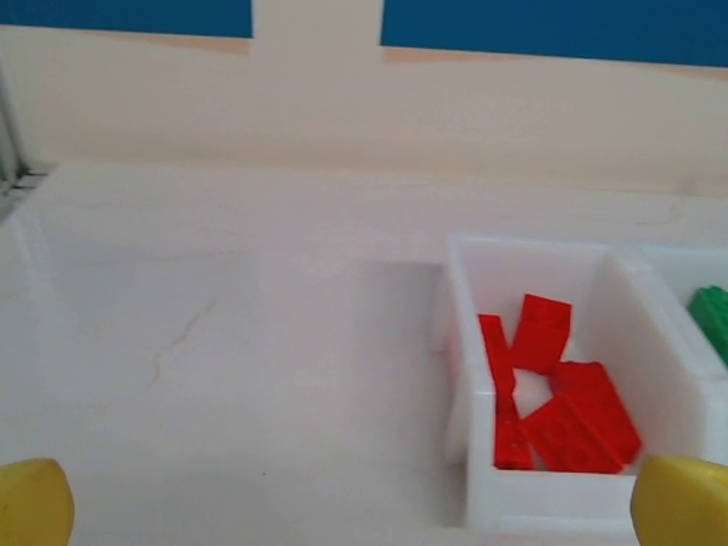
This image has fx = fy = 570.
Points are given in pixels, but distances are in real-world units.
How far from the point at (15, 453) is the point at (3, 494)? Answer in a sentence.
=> The distance from the point at (3, 494) to the point at (15, 453) is 27.6 centimetres.
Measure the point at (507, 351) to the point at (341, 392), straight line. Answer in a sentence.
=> As the crow flies, the point at (507, 351) to the point at (341, 392) is 10.9 centimetres.
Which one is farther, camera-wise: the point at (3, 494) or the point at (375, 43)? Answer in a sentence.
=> When the point at (3, 494) and the point at (375, 43) are compared by camera distance, the farther is the point at (375, 43).
